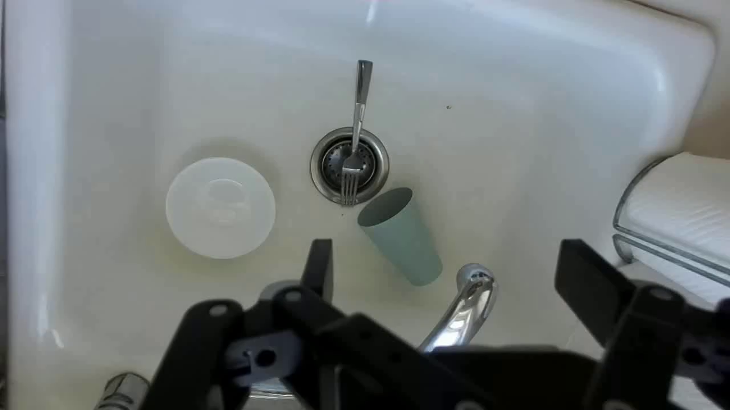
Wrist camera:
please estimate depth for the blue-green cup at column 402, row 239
57.2 cm.
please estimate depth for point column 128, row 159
50.6 cm.
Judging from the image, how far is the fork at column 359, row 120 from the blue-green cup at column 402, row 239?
17.4 cm.
